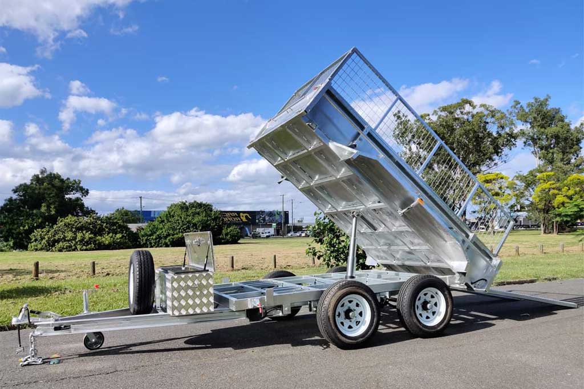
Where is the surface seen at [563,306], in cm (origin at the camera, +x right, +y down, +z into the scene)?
(497, 205, 862)

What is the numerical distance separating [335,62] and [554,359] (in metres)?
4.54

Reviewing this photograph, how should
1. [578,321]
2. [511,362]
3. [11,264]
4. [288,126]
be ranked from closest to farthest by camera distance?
[511,362] < [288,126] < [578,321] < [11,264]

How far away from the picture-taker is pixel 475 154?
40469mm

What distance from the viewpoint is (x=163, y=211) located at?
42.1 metres

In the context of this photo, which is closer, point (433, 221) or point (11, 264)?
point (433, 221)

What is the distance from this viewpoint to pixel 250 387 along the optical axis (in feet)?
15.1

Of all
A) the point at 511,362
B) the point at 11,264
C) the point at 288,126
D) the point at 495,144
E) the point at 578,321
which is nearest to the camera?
the point at 511,362

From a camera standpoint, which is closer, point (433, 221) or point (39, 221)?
point (433, 221)

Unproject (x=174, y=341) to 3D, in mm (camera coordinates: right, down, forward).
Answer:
(-1619, 2029, 6500)

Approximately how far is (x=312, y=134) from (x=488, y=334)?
380cm

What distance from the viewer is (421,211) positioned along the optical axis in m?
6.55

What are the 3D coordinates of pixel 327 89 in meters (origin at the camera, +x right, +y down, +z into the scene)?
(0.45, -1.33, 6.00)

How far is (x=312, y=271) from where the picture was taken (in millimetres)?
15852

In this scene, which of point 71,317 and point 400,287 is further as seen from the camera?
point 400,287

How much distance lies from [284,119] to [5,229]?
41814mm

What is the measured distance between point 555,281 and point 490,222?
7.42 meters

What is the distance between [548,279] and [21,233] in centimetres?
4057

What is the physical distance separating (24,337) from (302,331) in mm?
4097

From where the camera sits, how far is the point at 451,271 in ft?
24.1

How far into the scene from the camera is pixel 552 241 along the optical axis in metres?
35.3

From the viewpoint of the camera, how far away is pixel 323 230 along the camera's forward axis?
13641 millimetres

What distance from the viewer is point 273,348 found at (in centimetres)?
607
